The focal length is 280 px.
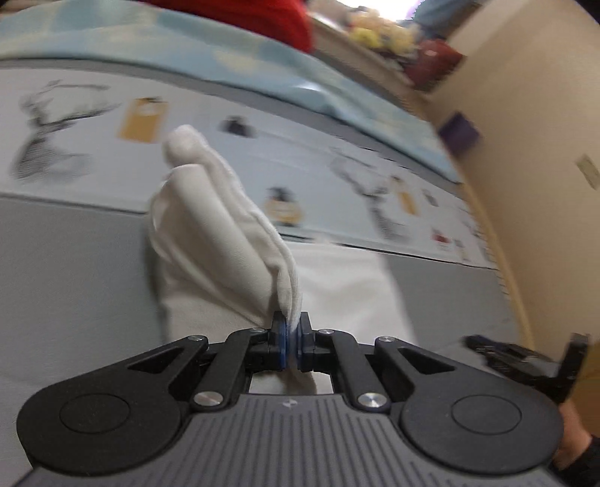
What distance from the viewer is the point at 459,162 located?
138.9 cm

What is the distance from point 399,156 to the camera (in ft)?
2.637

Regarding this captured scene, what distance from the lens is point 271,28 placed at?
0.591 meters

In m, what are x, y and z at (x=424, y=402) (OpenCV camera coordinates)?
(0.032, 0.037, 0.056)

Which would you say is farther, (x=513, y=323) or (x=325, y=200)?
(x=513, y=323)

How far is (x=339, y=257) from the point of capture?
1.295 ft

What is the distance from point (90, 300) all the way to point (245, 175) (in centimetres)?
28.1

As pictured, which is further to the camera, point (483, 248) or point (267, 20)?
point (483, 248)

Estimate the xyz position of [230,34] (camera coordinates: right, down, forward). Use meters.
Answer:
(-0.166, -0.574, 0.556)

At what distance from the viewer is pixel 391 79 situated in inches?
50.27

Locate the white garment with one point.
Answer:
(210, 239)

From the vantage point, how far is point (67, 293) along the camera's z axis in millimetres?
201

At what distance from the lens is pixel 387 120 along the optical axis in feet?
2.940

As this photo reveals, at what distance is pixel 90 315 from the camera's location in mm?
206

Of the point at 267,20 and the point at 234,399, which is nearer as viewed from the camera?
the point at 234,399

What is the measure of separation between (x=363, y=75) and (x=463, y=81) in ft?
2.144

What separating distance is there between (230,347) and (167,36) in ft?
2.330

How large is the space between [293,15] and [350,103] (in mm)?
340
